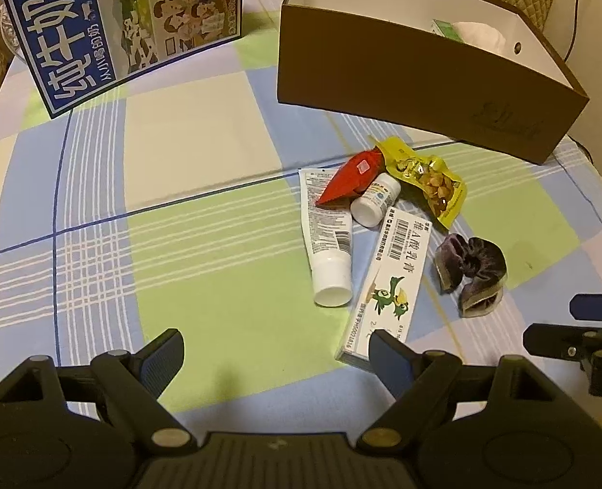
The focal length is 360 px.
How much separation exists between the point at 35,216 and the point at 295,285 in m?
0.252

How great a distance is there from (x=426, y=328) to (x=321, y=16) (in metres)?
0.278

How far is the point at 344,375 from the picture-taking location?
23.4cm

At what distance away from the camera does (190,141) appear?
333 millimetres

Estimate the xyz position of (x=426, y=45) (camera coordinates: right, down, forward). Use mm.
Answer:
(119, -183, 281)

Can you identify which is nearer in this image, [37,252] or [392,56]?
[37,252]

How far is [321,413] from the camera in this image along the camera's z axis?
220 mm

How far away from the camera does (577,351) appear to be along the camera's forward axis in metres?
0.144

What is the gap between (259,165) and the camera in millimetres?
325

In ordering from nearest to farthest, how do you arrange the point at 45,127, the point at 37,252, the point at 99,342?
the point at 99,342
the point at 37,252
the point at 45,127

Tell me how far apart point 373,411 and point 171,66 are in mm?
439

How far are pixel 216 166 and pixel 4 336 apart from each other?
24.6cm

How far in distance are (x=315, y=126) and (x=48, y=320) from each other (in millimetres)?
311

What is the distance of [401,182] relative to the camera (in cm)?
33.2

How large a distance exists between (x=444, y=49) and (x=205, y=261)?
286mm

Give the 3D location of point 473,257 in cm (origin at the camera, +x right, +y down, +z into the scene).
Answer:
(13.5, 0.9, 25.8)

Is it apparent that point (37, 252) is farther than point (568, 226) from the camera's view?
No

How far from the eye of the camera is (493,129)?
0.351 meters

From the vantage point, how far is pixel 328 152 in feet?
1.120

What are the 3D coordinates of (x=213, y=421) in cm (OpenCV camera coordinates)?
(-5.6, 11.6, 21.0)

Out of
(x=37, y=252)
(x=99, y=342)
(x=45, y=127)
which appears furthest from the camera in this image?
(x=45, y=127)

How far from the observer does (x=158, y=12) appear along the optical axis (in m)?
0.328

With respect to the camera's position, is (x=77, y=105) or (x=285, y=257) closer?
(x=285, y=257)
